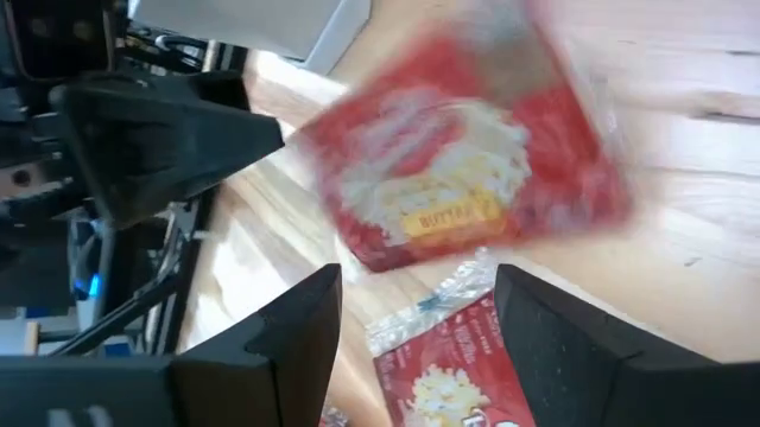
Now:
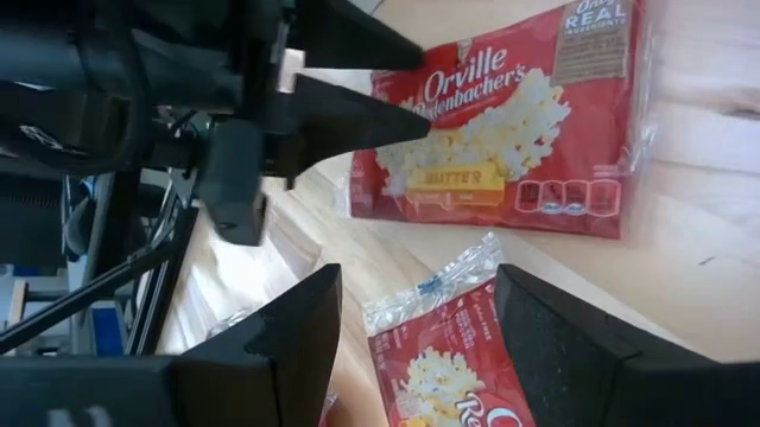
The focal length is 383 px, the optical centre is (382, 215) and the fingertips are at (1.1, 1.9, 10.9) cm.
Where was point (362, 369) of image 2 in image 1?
[369, 391]
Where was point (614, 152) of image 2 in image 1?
[592, 163]
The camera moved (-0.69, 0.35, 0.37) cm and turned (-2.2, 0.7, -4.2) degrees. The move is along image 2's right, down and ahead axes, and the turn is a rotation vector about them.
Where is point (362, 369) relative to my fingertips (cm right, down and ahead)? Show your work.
Same point in image 1: (369, 391)
Lens distortion: small
With the camera's turn undone = (369, 391) rotated by (2.2, -0.7, 4.2) degrees = (352, 372)
Parallax in x = 352 - 362 = -10 px
Pixels from centre = 352 - 382 = -30 px
Depth = (focal length * move right - pixels from centre * move ahead) / parallax = (383 * (-0.69) - (-30) * 0.37) / (-10) = (-264.27 - (-11.1)) / (-10) = -253.17 / (-10) = 25.3 cm
Right of the camera = (x - centre x) * depth / focal length = (362 - 382) * 25.3 / 383 = -1.3 cm
Down from the camera = (y - centre y) * depth / focal length = (369 - 215) * 25.3 / 383 = 10.2 cm
From the fingertips = (right, down, depth) - fingertips = (-1.3, 10.2, 25.3) - (1.1, 1.9, 10.9) = (-2.4, 8.3, 14.4) cm
If I closed now, would that point be between the fingertips? no
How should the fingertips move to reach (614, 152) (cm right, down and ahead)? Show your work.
Same point in image 1: (592, 163)
Lens distortion: small
With the camera's turn undone = (592, 163) rotated by (2.2, -0.7, 4.2) degrees = (591, 164)
Parallax in x = 591 - 614 = -23 px
Pixels from centre = 591 - 382 = 209 px
Depth = (focal length * move right - pixels from centre * move ahead) / parallax = (383 * (-0.69) - 209 * 0.37) / (-23) = (-264.27 - 77.33) / (-23) = -341.6 / (-23) = 14.9 cm
Right of the camera: about 9.2 cm
Down from the camera: about -2.5 cm
From the fingertips = (right, down, depth) - fingertips = (9.2, -2.5, 14.9) - (1.1, 1.9, 10.9) = (8.1, -4.4, 4.0) cm
If I closed now, would that point be between the fingertips? no
